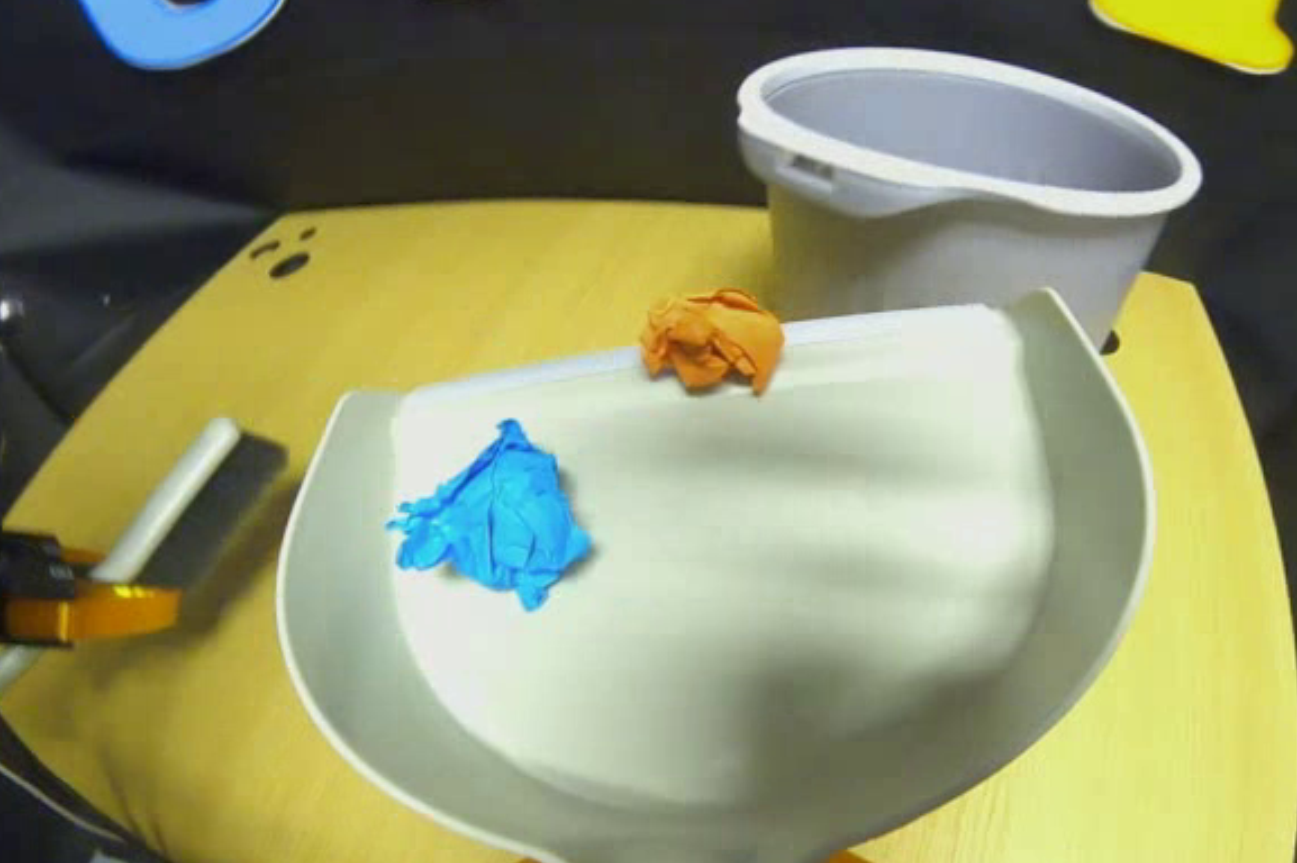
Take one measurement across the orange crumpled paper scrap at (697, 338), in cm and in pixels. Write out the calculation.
Actual size ≈ 3.5 cm
Edge pixels: (642, 337), (783, 341)
Size in pixels = √((783 - 642)² + (341 - 337)²) = 141 px
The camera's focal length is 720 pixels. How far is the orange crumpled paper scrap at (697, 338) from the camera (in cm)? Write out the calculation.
Distance from the camera = focal length × actual size / size in pixels = 720 × 3.5 / 141 = 17.9 cm
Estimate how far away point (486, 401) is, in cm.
18.2
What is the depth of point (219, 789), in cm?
24.9
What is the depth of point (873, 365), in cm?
16.6
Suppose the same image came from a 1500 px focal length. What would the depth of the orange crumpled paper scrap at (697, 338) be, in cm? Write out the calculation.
Distance from the camera = focal length × actual size / size in pixels = 1500 × 3.5 / 141 = 37.2 cm
